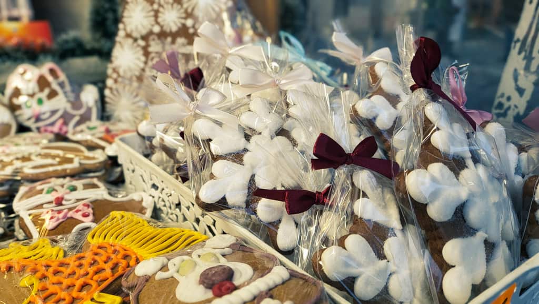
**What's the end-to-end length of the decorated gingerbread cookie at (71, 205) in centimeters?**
About 11.6 centimetres.

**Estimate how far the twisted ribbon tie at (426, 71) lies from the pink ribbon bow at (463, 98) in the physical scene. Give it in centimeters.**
That's roughly 6.8 centimetres.

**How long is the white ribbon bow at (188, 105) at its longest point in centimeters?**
I'd put the white ribbon bow at (188, 105) at 6.4 centimetres.

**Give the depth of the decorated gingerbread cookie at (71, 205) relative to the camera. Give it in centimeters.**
Depth: 47.5 centimetres.

